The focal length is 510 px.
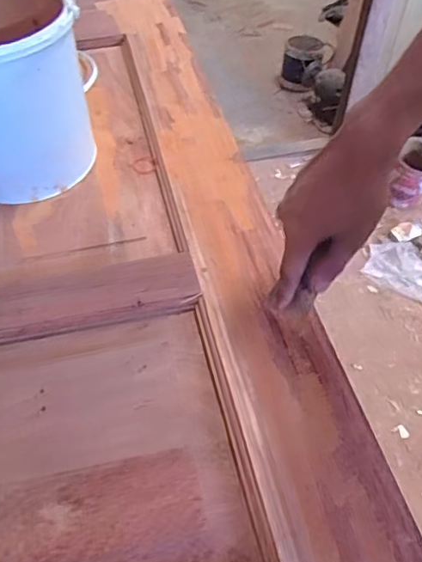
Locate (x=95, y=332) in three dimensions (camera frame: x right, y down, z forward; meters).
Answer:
(-0.112, 0.050, 0.486)

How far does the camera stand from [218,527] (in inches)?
15.18

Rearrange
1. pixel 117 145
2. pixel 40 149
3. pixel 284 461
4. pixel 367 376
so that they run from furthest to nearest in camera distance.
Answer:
pixel 367 376, pixel 117 145, pixel 40 149, pixel 284 461

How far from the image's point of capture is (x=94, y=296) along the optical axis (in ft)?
1.660

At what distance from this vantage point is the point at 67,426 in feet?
1.396

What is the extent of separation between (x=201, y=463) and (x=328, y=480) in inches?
3.83

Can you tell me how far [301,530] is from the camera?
37.5 centimetres

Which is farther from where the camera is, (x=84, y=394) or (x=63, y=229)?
(x=63, y=229)

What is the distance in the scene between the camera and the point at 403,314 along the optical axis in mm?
1610

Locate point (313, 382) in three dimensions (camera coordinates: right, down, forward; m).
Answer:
(0.087, 0.087, 0.453)

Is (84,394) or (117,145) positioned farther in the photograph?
(117,145)

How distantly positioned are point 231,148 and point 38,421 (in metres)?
0.412

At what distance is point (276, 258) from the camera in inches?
21.21

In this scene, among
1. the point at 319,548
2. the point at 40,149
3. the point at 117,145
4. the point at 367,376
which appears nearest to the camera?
the point at 319,548

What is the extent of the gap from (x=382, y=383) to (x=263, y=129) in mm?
1281

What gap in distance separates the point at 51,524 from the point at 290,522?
0.176m

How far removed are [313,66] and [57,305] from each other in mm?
2162

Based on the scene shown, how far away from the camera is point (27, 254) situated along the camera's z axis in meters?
0.547

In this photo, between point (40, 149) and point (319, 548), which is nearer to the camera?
point (319, 548)

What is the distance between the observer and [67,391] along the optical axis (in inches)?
17.61

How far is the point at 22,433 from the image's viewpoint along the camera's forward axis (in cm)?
42.1

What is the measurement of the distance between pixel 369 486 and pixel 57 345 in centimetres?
29.1

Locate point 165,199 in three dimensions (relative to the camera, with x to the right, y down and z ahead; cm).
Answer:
(-5.6, -9.8, 60.8)
